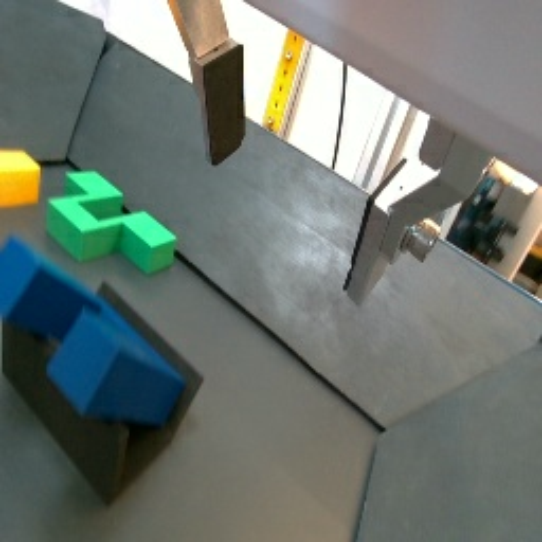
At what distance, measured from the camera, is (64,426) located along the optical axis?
0.22 metres

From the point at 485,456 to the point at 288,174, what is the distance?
1.106 feet

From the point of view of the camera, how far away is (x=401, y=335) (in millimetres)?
393

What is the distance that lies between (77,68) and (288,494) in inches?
23.37

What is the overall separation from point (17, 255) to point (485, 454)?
365mm

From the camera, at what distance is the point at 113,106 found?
0.55 m

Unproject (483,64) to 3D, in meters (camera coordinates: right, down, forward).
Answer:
(0.036, -0.026, 0.054)

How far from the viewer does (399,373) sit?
380 millimetres

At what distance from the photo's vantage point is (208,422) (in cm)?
28.7

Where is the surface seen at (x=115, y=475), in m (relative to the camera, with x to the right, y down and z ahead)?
(-0.092, 0.093, 0.202)

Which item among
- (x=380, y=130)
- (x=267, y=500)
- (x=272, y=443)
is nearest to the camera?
(x=267, y=500)

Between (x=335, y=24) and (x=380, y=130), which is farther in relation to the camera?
(x=380, y=130)

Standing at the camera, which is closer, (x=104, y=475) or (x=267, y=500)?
(x=104, y=475)

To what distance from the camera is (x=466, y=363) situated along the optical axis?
37.7cm

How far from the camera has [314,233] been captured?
445mm

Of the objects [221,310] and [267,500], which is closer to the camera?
[267,500]

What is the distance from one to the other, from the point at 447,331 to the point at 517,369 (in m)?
0.07

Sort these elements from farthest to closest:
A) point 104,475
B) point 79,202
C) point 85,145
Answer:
point 85,145 > point 79,202 > point 104,475

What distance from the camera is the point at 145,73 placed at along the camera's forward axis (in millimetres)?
570

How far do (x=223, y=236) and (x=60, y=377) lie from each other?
0.977 feet

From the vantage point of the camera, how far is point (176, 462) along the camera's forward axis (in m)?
0.25

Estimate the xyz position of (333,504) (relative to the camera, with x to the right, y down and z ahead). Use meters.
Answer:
(0.058, 0.146, 0.277)

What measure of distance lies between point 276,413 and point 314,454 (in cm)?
4.5
